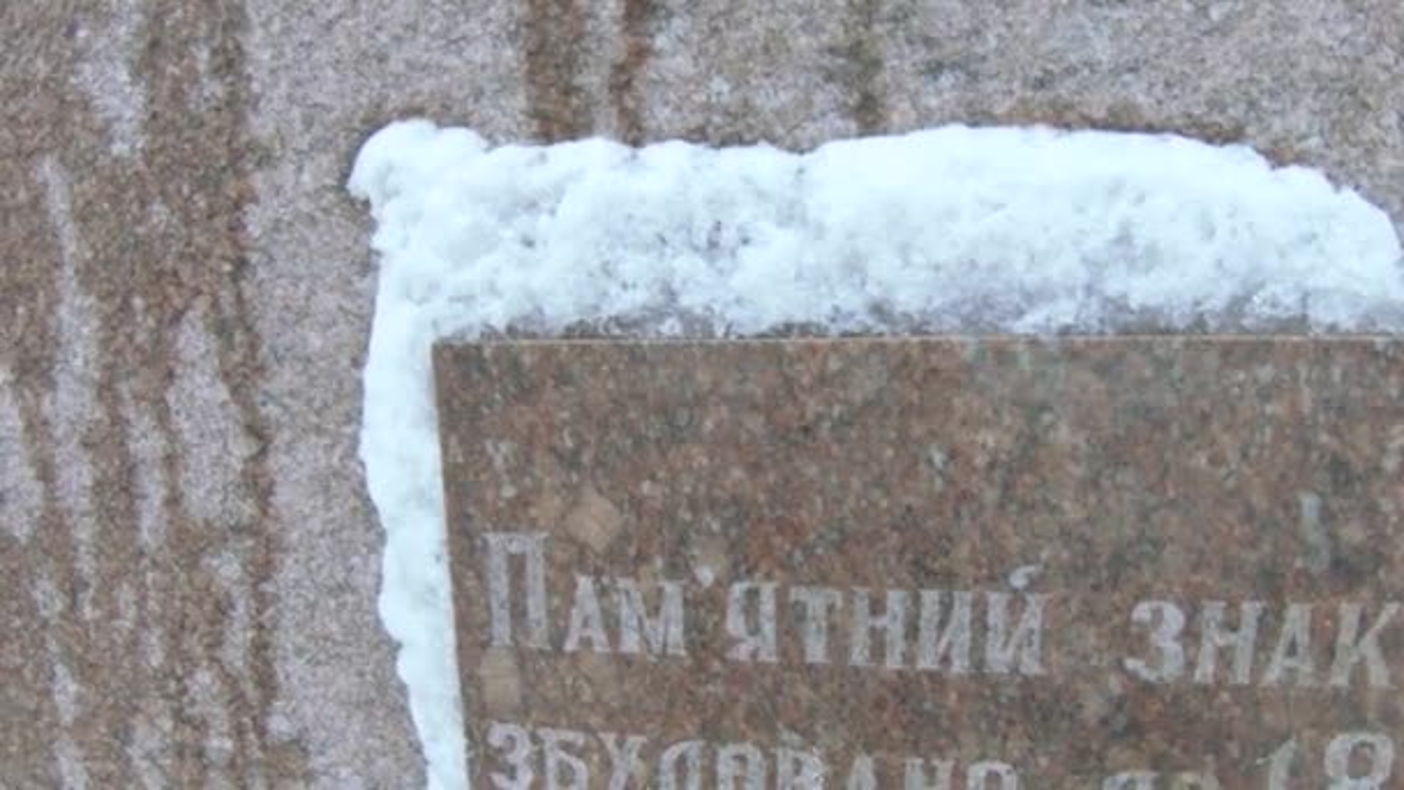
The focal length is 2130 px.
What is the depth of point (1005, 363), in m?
0.847
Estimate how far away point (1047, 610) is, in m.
0.868
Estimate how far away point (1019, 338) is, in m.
0.848
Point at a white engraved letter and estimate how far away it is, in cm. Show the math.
Pixel: (504, 585)
Endpoints: (513, 532), (525, 645)
Size in the image = √((525 - 513)² + (645 - 532)²) = 114 px
Real size ≈ 4.8 cm
Depth = focal length × real size / size in the image = 2130 × 4.8 / 114 = 89.7 cm
